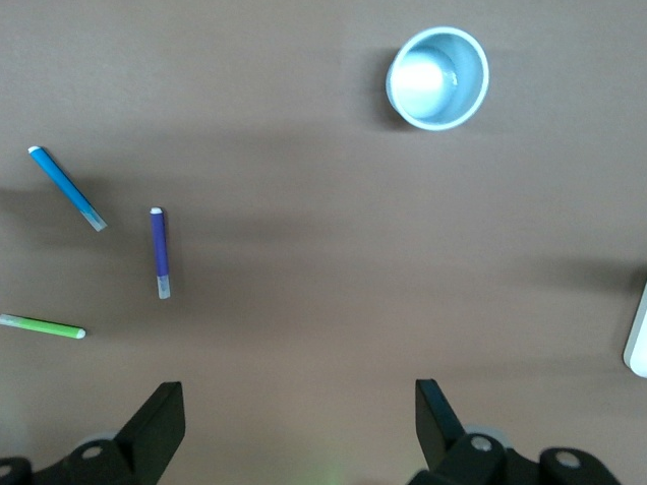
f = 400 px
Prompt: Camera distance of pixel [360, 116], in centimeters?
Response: 47.0 cm

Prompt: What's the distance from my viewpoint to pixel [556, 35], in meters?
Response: 0.425 m

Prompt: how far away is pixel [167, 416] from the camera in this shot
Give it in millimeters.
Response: 134 mm

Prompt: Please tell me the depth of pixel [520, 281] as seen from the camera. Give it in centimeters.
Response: 52.0 cm

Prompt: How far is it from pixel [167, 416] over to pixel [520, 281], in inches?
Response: 19.6 in

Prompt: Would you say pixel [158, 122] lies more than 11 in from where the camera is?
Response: Yes

